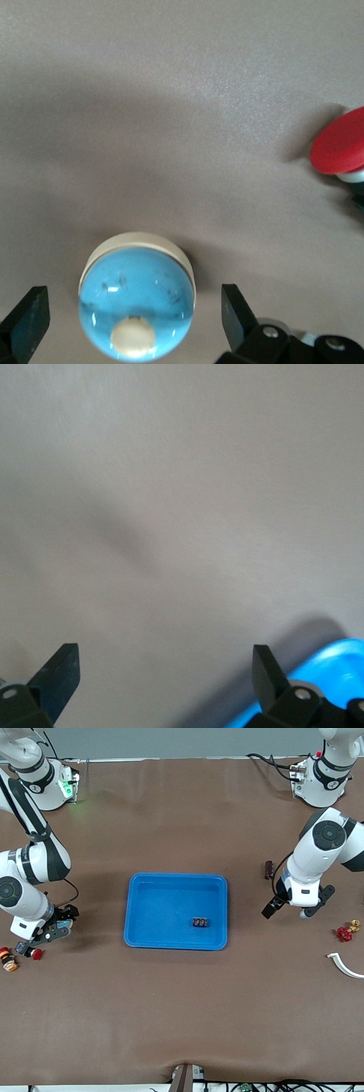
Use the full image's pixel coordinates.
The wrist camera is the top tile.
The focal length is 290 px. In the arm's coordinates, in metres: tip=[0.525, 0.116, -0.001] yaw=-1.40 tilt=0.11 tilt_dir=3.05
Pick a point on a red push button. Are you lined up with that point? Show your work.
Red push button: pixel (357, 148)
Going straight down, the gripper lands at: (135, 289)
Offset right in the picture: about 0.098 m
Offset up in the picture: about 0.080 m
Picture right, in the arm's axes = (cos(yaw), sin(yaw)) = (cos(-1.40), sin(-1.40)) = (0.170, -0.985)
Picture up, in the arm's axes = (-sin(yaw), cos(yaw)) = (0.985, 0.170)
Move = offset right * picture right + offset up * picture up = 0.098 * (0.170, -0.985) + 0.080 * (0.985, 0.170) = (0.095, -0.083) m
Goal = tip + move = (0.525, 0.116) + (0.095, -0.083) = (0.620, 0.033) m
Distance to move = sqrt(0.095^2 + (-0.083)^2) = 0.126 m
Lined up (within 0.02 m)? 0.126 >= 0.02, so no
